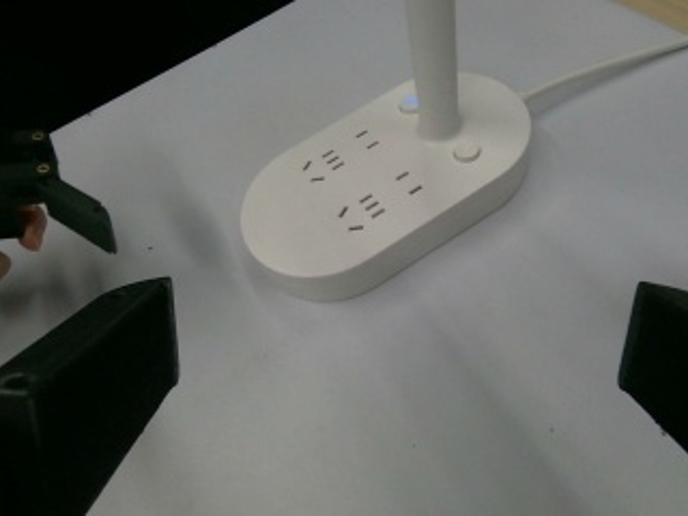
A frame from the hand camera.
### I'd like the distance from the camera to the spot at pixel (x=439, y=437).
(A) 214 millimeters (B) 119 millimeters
(A) 214 millimeters

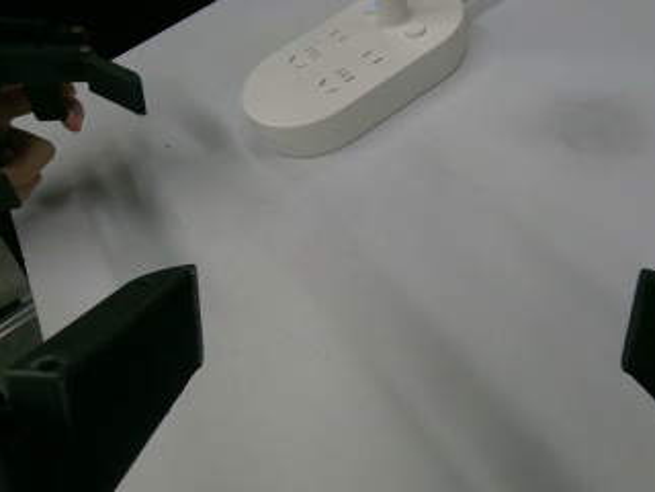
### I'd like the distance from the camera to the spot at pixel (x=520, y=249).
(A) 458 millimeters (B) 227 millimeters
(B) 227 millimeters

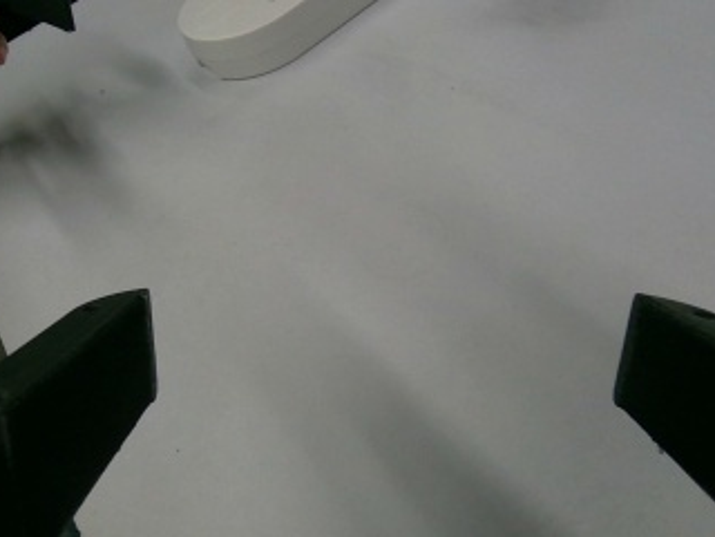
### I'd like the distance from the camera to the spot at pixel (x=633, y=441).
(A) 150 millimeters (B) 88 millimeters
(A) 150 millimeters

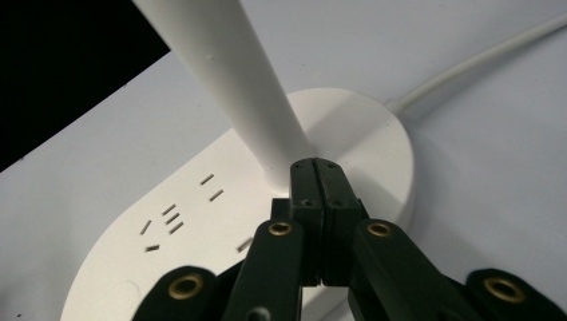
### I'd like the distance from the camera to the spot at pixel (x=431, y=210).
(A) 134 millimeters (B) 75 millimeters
(A) 134 millimeters

